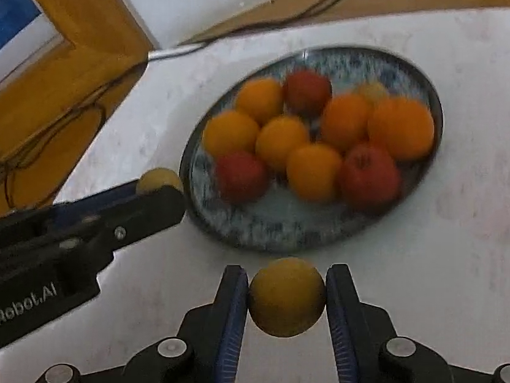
<question>which way does the red fruit located at (368,175) need to move to get to the fruit plate located at (279,222)? left or right?</question>
<answer>left</answer>
<question>Is the red fruit located at (368,175) too wide to fit between gripper fingers opened all the way to 1.9 centimeters? True or false?</question>
<answer>true</answer>
